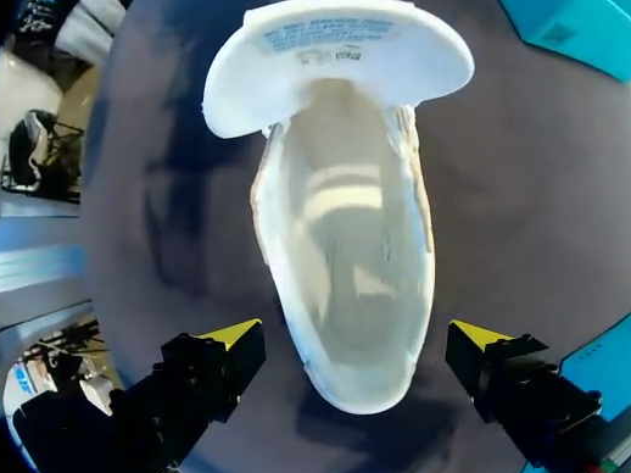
true distance pixel x=435, y=418 to pixel x=212, y=170: 13.8 inches
pixel x=489, y=301-pixel x=199, y=192 closer to camera: Pixel x=489, y=301
pixel x=435, y=418 distance to camera: 8.2 inches
pixel x=557, y=291 depth value: 7.1 inches
range to pixel x=256, y=279: 8.9 inches
3D dist pixel x=489, y=301 to pixel x=348, y=240: 5.8 inches
